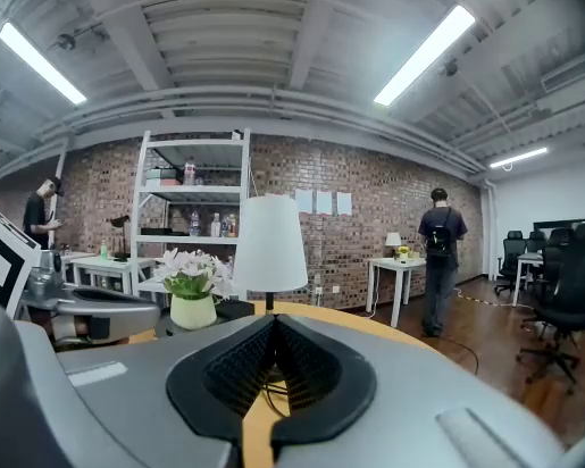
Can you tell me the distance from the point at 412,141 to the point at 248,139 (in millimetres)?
2532

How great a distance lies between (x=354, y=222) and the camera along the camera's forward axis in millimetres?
2227

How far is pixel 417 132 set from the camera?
194.0 cm

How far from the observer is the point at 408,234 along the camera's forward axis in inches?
97.04

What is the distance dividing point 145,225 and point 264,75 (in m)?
2.30

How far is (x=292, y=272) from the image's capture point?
30.1 cm

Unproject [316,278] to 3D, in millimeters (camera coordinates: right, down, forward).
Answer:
(298, 554, 2082)

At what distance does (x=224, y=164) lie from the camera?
5.757 feet

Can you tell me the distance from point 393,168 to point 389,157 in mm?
192

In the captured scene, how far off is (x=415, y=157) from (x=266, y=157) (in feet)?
8.41

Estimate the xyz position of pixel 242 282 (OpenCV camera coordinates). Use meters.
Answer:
(-0.090, 0.088, 0.295)

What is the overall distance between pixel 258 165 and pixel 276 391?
6.784ft

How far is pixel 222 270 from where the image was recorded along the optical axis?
0.41 meters

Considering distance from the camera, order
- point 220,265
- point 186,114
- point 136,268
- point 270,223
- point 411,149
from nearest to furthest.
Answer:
point 270,223 → point 220,265 → point 136,268 → point 186,114 → point 411,149

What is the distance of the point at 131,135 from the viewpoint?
61.11 inches

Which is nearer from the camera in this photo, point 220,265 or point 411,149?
point 220,265

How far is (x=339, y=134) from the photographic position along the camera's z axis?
2210mm

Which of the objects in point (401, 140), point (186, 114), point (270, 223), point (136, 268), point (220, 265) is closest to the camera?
point (270, 223)

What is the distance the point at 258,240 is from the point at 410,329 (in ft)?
7.35

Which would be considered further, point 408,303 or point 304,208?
point 408,303

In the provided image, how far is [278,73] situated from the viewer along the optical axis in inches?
62.11

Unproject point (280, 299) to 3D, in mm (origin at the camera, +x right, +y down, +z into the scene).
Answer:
(-142, 783, 1973)

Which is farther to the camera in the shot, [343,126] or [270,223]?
[343,126]
